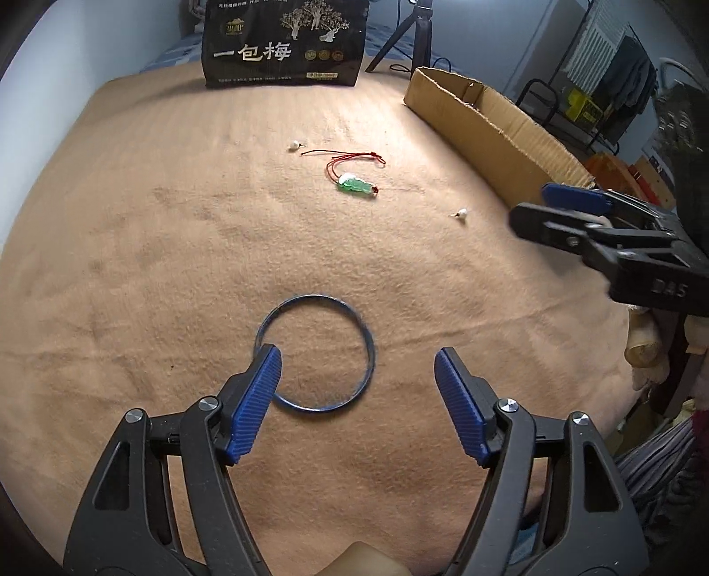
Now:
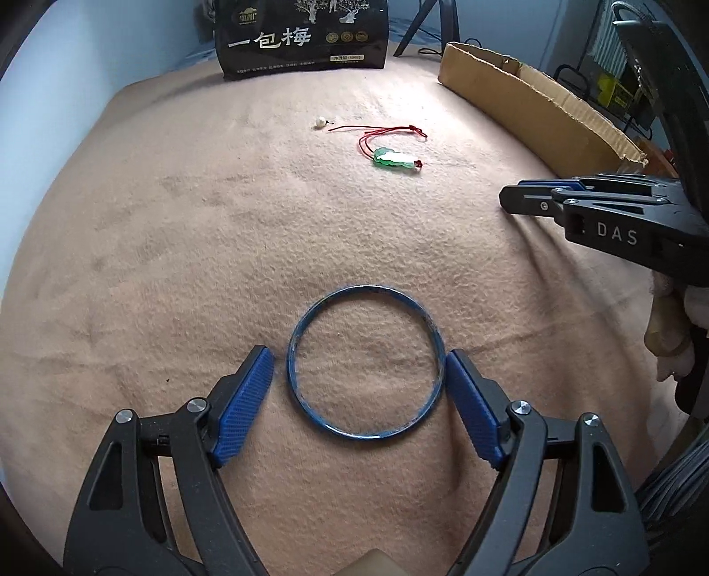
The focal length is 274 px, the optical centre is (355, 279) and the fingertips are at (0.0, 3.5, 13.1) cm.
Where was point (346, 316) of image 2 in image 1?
[313, 314]
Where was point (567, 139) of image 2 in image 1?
[514, 165]
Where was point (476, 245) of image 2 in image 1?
[417, 261]
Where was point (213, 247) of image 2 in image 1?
[206, 257]
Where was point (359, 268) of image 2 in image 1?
[323, 277]
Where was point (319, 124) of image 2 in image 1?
[293, 147]
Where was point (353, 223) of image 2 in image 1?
[319, 241]
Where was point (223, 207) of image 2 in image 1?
[213, 222]
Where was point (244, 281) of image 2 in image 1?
[233, 285]
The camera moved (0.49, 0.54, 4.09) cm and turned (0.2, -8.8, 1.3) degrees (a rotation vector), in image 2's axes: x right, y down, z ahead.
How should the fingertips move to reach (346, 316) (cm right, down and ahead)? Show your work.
In image 1: (313, 314)
Lens distortion: small
With the camera's turn undone = (313, 314) rotated by (-0.2, 8.8, -1.3) degrees = (356, 315)
Parallax in x = 356 − 346 = 10 px
Pixels from centre = 356 − 355 = 1 px
Depth = (focal length × move right − pixels from centre × move ahead) / parallax = (274 × 0.49 − 1 × 4.09) / 10 = (134.26 − 4.09) / 10 = 130.17 / 10 = 13.0 cm
Right of the camera = (x − centre x) × depth / focal length = (346 − 355) × 13.0 / 274 = -0.4 cm
Down from the camera = (y − centre y) × depth / focal length = (316 − 279) × 13.0 / 274 = 1.8 cm
Offset = (right, down, depth) − fingertips = (-0.4, 1.8, 13.0) − (0.0, 3.5, 13.1) = (-0.4, -1.7, -0.1) cm
If I closed now, would that point be between the fingertips? maybe
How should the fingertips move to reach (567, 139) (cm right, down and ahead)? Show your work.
In image 1: (514, 165)
Lens distortion: too large to triangulate
Depth ≈ 16.0 cm
Right of the camera ≈ 18.6 cm
Down from the camera ≈ -12.3 cm
Offset = (right, down, depth) − fingertips = (18.6, -12.3, 16.0) − (0.0, 3.5, 13.1) = (18.6, -15.8, 2.9) cm
If I closed now, would that point be between the fingertips? no
